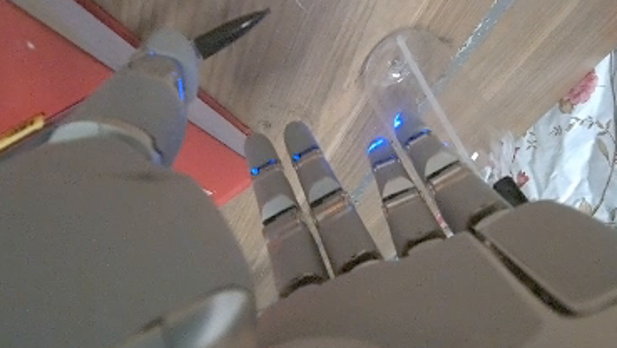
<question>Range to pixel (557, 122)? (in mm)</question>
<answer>463</answer>
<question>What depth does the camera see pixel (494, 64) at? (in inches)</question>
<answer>12.9</answer>
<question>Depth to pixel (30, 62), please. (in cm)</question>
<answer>14.0</answer>
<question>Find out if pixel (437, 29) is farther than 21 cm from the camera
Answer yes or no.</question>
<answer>yes</answer>
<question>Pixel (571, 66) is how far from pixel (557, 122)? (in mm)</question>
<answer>93</answer>
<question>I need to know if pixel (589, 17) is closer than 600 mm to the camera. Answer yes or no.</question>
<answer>yes</answer>
